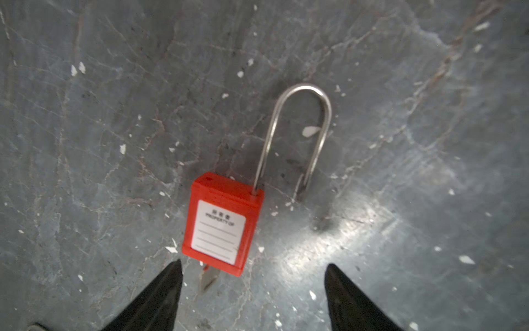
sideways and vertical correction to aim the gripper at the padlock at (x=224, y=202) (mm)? 14 mm left; 27 mm up
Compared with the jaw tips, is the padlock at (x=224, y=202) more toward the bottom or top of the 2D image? top
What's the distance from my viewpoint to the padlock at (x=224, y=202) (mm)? 98 mm
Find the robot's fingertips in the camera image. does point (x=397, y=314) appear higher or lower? lower
